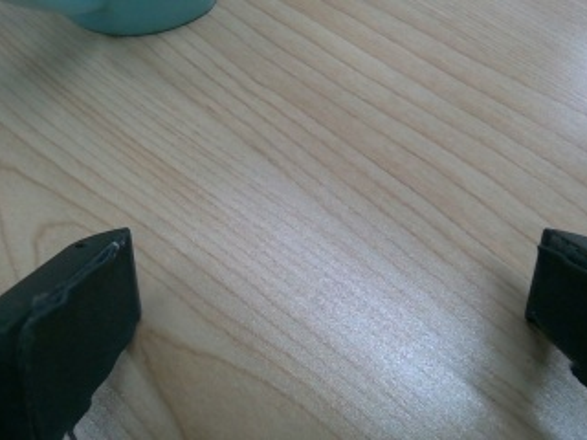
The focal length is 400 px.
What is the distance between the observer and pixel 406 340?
0.094m

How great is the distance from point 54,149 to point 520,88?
0.148m

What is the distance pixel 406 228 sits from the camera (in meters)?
0.106

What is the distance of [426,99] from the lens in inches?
4.98

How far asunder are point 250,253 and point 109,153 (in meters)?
0.055

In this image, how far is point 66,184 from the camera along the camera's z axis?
114 mm

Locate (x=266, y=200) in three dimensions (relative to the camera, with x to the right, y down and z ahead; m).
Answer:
(-0.007, -0.005, 0.111)

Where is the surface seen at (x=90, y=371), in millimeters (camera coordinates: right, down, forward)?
(-35, 26, 68)

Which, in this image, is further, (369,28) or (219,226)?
(369,28)

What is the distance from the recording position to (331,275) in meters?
0.101

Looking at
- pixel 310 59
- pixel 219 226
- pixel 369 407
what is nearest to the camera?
pixel 369 407

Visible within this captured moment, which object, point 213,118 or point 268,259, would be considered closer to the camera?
point 268,259

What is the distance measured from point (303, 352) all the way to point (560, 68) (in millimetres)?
126

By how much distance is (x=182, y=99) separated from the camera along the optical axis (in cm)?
12.8

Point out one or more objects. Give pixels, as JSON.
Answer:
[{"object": "teal mug", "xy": [129, 11]}]

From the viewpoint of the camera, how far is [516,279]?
0.327 ft

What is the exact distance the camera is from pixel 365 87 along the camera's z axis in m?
0.129

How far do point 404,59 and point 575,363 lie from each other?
103 millimetres
